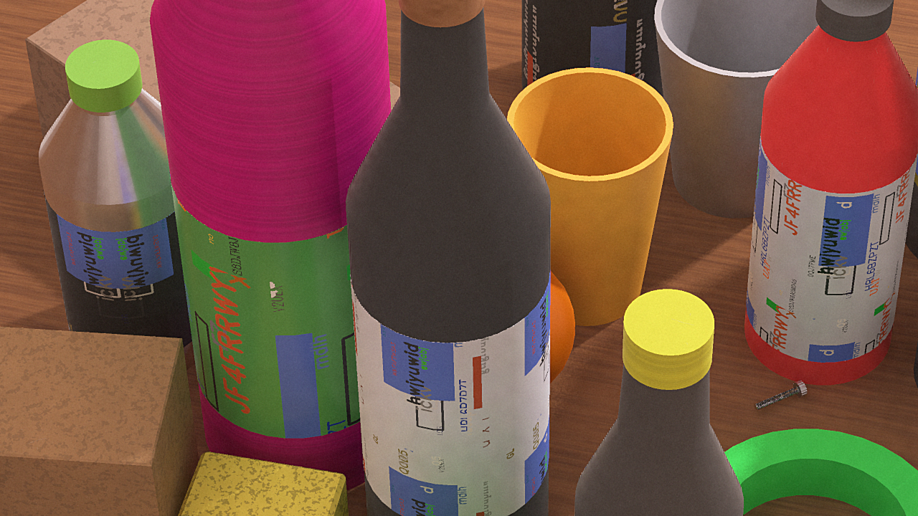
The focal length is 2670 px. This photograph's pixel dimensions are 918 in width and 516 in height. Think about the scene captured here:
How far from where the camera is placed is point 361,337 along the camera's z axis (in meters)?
1.018

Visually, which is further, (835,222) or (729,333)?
(729,333)

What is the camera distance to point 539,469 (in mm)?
1074

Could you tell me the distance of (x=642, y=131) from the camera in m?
1.171

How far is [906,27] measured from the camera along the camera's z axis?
4.379 ft

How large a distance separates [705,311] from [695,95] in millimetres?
313

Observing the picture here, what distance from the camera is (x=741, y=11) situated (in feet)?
4.047

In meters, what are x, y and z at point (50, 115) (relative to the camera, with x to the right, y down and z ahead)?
(-0.193, -0.067, 1.264)

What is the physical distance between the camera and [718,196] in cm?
123.2

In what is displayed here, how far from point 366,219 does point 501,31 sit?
15.12 inches

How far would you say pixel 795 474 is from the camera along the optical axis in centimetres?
111.7

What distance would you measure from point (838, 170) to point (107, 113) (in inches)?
11.70

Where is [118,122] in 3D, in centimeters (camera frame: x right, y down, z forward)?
(-13.9, -5.5, 109.0)

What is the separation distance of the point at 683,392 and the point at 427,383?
0.480 ft

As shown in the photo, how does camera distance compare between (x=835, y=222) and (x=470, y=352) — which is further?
(x=835, y=222)

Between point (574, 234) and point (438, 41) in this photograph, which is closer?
point (438, 41)

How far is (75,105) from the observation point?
1095 mm
